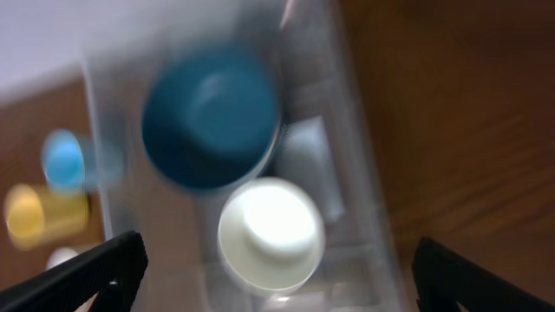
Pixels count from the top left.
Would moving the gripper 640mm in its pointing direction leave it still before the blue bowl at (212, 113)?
no
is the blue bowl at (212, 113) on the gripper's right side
no
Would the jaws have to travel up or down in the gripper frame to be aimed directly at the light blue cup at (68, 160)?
down
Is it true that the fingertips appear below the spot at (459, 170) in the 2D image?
yes
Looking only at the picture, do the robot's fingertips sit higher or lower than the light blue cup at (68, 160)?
lower
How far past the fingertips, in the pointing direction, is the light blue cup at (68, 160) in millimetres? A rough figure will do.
287
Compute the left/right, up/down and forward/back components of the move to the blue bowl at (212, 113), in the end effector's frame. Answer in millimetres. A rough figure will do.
82 to the left, 31 down, 281 forward
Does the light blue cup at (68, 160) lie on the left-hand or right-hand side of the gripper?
left
